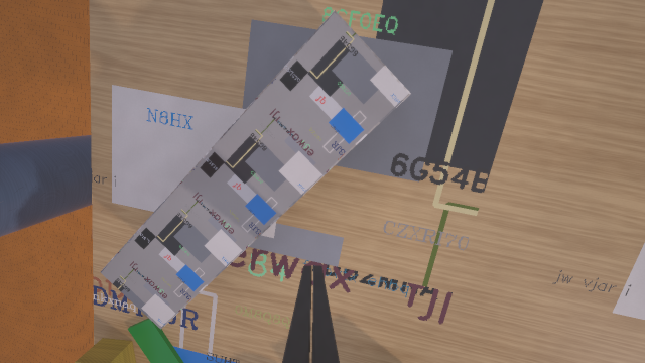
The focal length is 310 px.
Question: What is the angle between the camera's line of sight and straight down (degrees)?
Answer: 15

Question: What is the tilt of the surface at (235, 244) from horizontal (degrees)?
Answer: 0

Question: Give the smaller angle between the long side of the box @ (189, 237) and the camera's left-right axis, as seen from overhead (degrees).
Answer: 45

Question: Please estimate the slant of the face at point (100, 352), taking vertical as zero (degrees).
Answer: 0

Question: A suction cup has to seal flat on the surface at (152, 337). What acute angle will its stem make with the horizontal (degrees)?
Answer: 90

